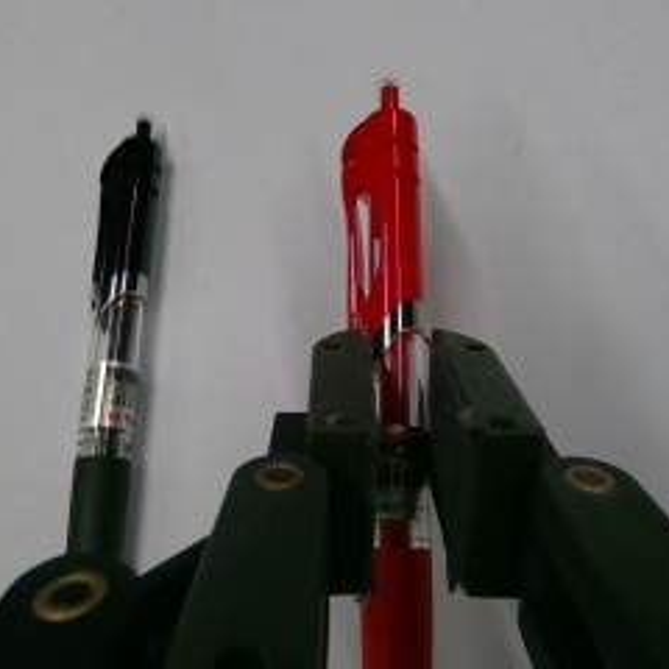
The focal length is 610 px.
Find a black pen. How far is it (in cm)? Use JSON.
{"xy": [129, 177], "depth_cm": 16.0}
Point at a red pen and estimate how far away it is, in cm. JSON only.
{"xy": [380, 151], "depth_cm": 10.7}
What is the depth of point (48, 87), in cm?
18.9
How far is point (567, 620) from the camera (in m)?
0.062
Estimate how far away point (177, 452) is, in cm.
13.9
